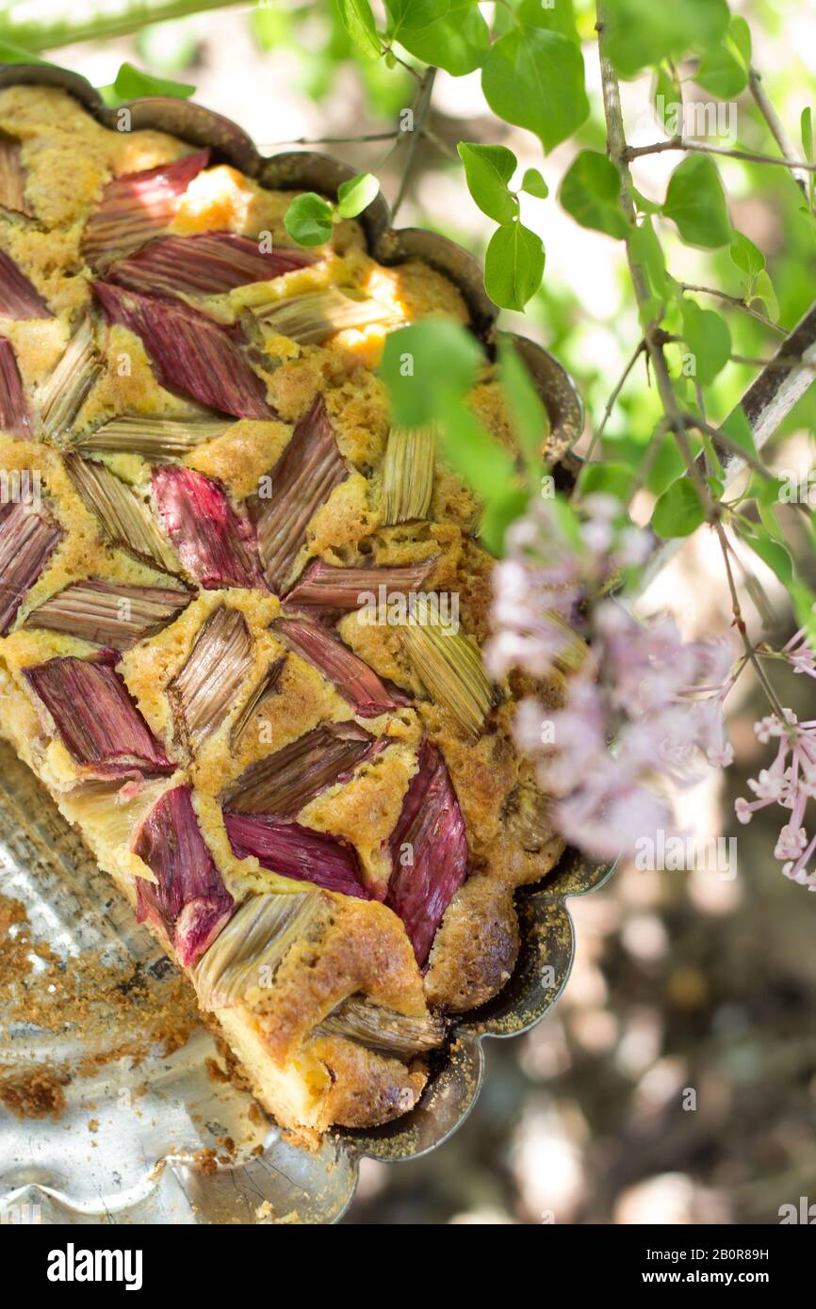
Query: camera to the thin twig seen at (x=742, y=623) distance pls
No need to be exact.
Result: about 385 millimeters
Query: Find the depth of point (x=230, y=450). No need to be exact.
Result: about 472 millimeters
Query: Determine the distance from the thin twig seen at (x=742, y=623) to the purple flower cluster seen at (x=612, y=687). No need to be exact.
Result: about 41 millimeters
